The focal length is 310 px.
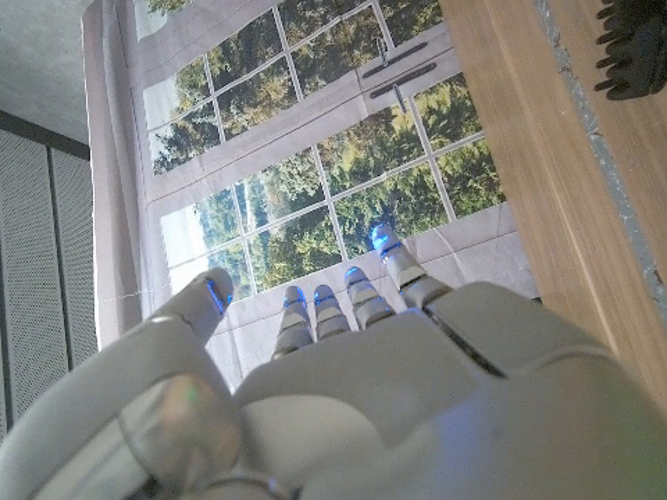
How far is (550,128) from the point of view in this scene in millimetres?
326

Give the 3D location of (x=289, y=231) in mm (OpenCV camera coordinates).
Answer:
(-88, -33, 612)

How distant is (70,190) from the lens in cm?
134.9

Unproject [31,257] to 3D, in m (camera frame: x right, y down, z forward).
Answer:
(-1.141, 0.028, 1.135)

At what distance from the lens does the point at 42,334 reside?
109.2 centimetres

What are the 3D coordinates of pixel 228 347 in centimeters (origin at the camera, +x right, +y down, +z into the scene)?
(-21.0, 18.0, 60.9)

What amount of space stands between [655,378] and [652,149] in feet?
0.605

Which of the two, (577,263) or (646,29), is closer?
(646,29)

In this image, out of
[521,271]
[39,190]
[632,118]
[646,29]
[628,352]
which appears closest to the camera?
[646,29]

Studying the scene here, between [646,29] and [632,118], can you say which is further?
[632,118]

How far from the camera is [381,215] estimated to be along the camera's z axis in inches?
22.36

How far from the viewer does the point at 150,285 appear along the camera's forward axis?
0.682 metres

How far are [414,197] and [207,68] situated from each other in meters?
0.568

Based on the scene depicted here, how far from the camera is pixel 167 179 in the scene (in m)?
0.719

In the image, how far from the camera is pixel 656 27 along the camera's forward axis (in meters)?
0.160

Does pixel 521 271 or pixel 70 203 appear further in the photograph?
pixel 70 203

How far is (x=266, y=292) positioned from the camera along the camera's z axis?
23.85 inches

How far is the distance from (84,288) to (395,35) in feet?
4.684

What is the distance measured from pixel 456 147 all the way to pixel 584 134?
0.923ft

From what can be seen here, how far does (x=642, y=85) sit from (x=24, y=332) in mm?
1569

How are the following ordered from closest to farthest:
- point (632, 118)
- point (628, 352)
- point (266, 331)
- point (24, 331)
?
point (632, 118)
point (628, 352)
point (266, 331)
point (24, 331)

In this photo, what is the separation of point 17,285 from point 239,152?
105.3 centimetres

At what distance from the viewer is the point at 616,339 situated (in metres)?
0.315
